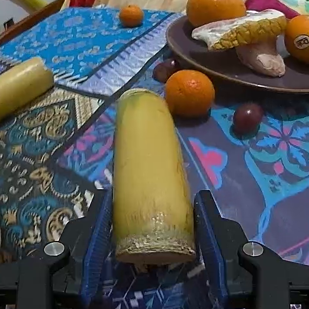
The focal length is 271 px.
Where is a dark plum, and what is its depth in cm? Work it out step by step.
Position in the image: (248, 119)
Edge pixels: (240, 138), (252, 102)
Size in the image = sqrt((252 - 240)^2 + (138 - 102)^2) = 38 px
True size ≈ 2.6 cm
Depth = focal length * true size / size in the image = 271 * 2.6 / 38 = 18.5 cm
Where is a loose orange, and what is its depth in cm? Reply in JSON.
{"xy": [189, 93], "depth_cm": 18.3}
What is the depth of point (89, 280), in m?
0.067
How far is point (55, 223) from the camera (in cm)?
13.9
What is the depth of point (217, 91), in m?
0.219
